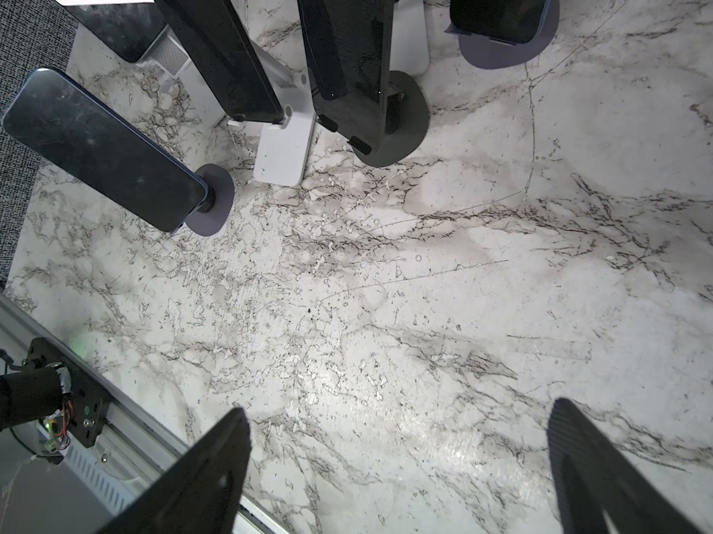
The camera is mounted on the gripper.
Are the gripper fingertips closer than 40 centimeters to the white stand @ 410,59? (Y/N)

Y.

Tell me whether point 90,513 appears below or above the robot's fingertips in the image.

Below.

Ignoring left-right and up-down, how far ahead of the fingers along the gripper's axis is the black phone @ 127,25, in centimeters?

Around 33.7 centimeters.

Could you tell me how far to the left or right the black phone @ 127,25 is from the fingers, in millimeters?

Left by 261 millimeters.

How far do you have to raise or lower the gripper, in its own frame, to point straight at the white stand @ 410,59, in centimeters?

Up by 10.1 centimeters.

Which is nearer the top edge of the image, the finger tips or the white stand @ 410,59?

The white stand @ 410,59.

